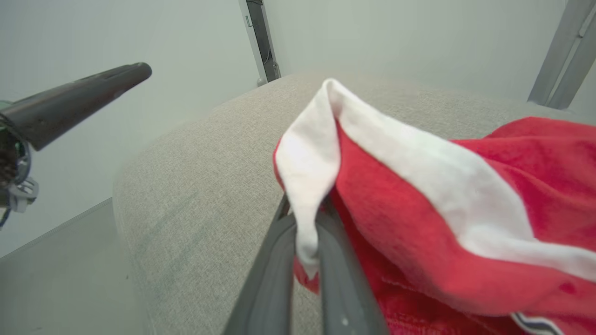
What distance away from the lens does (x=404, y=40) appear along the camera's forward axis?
2.111 ft

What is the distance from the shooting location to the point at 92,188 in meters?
0.68

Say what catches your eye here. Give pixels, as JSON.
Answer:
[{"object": "white band", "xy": [305, 186]}, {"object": "red cloth", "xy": [521, 177]}]

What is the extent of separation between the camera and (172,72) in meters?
0.72

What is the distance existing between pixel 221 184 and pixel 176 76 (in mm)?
631

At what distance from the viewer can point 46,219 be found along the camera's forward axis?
620mm

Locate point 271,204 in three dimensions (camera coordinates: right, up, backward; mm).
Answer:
(-26, -37, -231)

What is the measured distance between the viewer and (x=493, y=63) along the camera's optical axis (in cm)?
51.8

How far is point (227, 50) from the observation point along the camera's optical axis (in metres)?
0.81

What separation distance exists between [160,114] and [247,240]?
708mm

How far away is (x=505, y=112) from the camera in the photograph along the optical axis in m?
0.30

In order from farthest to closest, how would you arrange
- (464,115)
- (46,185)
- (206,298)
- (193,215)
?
1. (46,185)
2. (464,115)
3. (193,215)
4. (206,298)

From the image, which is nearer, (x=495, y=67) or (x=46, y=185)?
(x=495, y=67)

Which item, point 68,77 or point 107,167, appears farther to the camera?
point 107,167

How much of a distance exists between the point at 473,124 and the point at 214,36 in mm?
790

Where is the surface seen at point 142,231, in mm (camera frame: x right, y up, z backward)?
(-177, -72, -258)

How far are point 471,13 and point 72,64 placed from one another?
38.27 inches

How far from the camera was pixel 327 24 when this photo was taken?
2.625 feet
